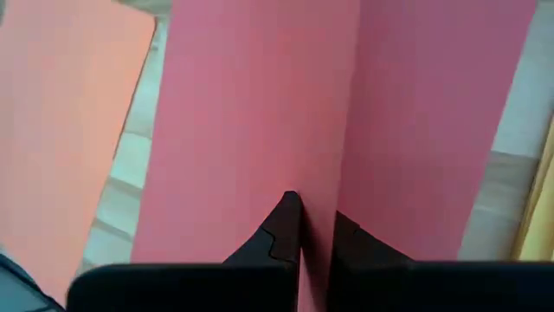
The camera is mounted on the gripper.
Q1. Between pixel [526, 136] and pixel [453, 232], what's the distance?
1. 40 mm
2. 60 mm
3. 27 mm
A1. 2

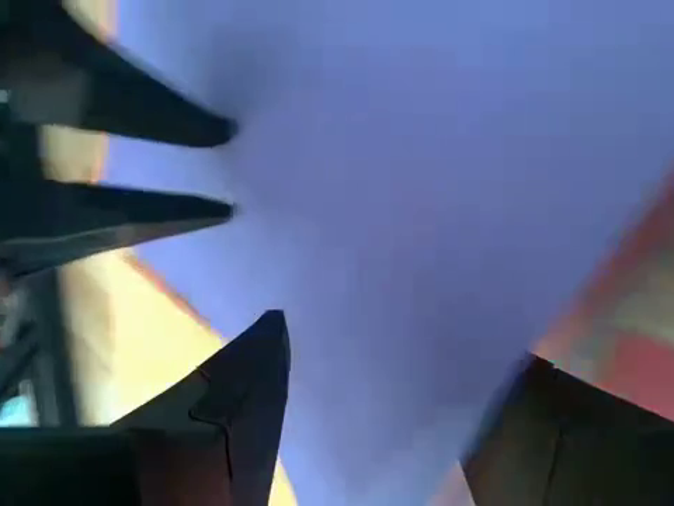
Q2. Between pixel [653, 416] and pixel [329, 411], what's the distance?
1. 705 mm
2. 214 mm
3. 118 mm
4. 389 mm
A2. 3

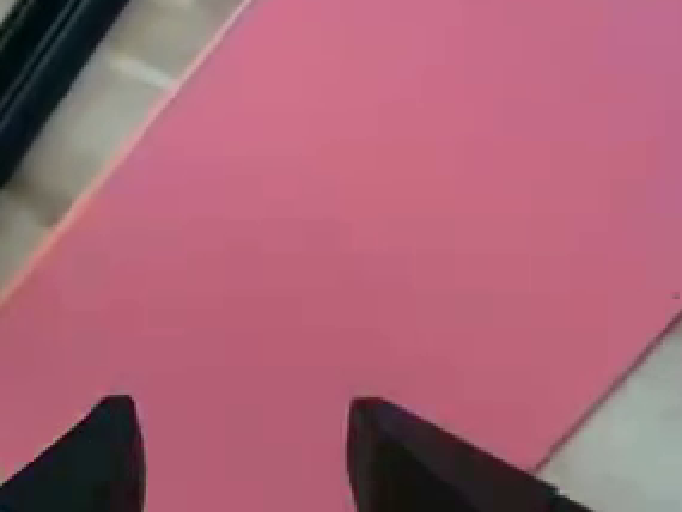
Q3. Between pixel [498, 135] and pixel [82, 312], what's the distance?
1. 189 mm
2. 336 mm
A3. 1

